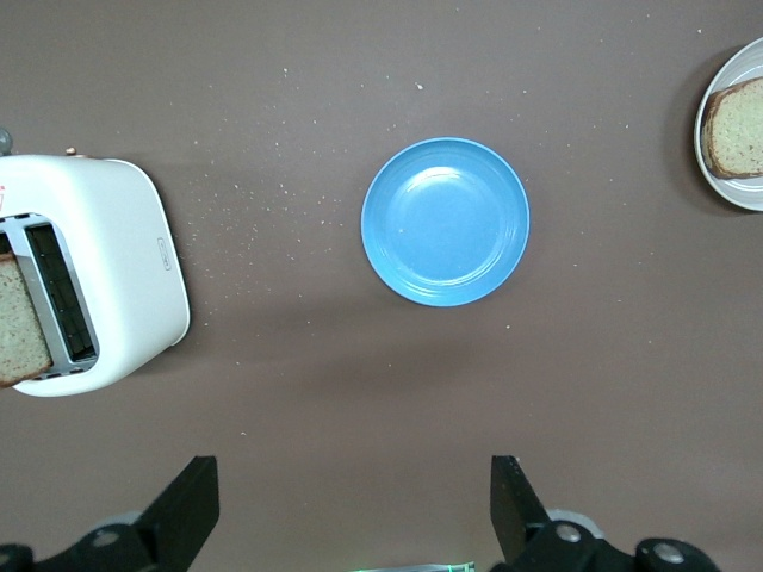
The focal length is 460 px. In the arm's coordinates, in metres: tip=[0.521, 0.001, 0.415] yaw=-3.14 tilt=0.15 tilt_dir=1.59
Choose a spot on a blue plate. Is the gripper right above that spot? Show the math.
Blue plate: pixel (446, 209)
Spot straight below the gripper: (375, 264)
Error right in the picture: about 0.085 m
Error up in the picture: about 0.063 m
Picture right, in the arm's axes = (cos(yaw), sin(yaw)) = (cos(-3.14), sin(-3.14)) = (-1.000, -0.002)
Picture up, in the arm's axes = (-sin(yaw), cos(yaw)) = (0.002, -1.000)
Move = error right * picture right + error up * picture up = 0.085 * (-1.000, -0.002) + 0.063 * (0.002, -1.000) = (-0.085, -0.063) m
New position = tip + move = (0.521, 0.001) + (-0.085, -0.063) = (0.436, -0.062) m
Length of the move = sqrt((-0.085)^2 + (-0.063)^2) = 0.106 m
Lined up (within 0.02 m)? 0.106 >= 0.02, so no
